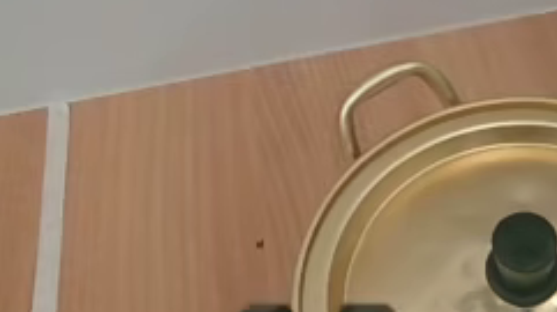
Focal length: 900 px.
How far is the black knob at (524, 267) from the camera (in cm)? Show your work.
True size ≈ 3.5 cm
Endpoints: (524, 211), (524, 308)
Size in pixels = 308 - 211 = 97 px
Distance = focal length × true size / size in pixels = 900 × 3.5 / 97 = 32.5 cm
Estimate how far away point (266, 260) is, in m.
0.426
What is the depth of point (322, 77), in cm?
49.4
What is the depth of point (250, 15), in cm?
47.2
